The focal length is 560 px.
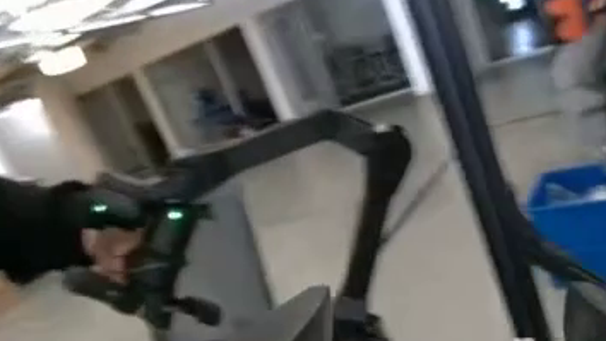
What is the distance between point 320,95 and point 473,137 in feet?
16.610

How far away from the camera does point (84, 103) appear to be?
5523 millimetres

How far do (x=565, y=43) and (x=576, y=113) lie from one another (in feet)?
1.156

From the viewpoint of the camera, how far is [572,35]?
8.427 ft

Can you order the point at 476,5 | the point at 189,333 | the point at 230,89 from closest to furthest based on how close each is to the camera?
the point at 189,333, the point at 476,5, the point at 230,89

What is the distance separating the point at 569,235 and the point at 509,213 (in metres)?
1.831

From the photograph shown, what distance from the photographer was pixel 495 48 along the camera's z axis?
4.613 metres

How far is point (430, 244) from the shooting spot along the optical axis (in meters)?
3.436

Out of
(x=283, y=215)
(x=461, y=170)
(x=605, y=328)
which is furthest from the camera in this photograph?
(x=283, y=215)

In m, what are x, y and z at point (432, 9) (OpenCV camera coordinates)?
(0.121, -0.149, 0.515)

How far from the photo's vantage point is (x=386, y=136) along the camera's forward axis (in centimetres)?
63.0

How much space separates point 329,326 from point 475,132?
48.0 centimetres

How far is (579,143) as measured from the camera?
108.67 inches

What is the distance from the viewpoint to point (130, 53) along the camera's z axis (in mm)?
5659

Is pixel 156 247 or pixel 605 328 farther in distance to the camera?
pixel 156 247

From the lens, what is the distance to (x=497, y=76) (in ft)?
15.318

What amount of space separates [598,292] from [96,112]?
5.848 m

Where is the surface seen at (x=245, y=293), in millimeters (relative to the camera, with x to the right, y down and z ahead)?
(-132, 294, 1335)

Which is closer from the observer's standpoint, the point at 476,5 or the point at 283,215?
the point at 476,5

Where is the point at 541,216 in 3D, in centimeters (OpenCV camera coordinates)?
(100.1, 19.1, 219.8)

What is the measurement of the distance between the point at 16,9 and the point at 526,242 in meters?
5.379

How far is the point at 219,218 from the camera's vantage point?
131.4cm

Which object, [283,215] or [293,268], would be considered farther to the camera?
[283,215]
